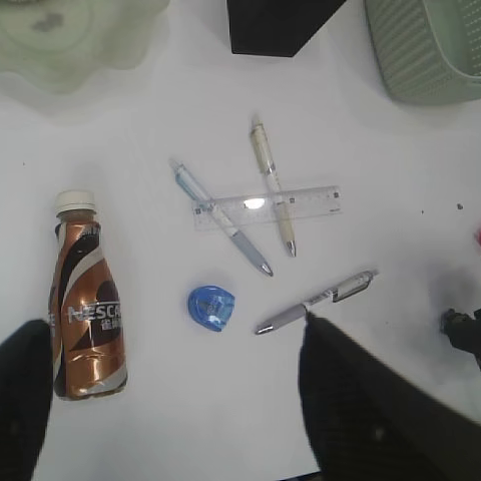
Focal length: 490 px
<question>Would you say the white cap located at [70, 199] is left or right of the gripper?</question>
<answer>Left!</answer>
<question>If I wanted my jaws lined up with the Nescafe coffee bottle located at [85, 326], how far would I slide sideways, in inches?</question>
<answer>2.6 in left to line up with the Nescafe coffee bottle located at [85, 326].</answer>
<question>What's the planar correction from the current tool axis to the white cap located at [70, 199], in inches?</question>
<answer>Aligning the claw with the white cap located at [70, 199] in the gripper frame takes 3.3 in left and 2.1 in down.</answer>
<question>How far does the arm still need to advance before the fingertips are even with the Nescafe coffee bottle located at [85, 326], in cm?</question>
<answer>The Nescafe coffee bottle located at [85, 326]: 21.9 cm.</answer>
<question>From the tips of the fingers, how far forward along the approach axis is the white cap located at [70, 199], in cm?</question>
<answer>28.1 cm ahead.</answer>
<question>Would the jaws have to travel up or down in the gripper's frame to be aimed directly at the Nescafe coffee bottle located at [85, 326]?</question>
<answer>In the tool frame, pointing straight at the Nescafe coffee bottle located at [85, 326] requires the gripper to move down.</answer>
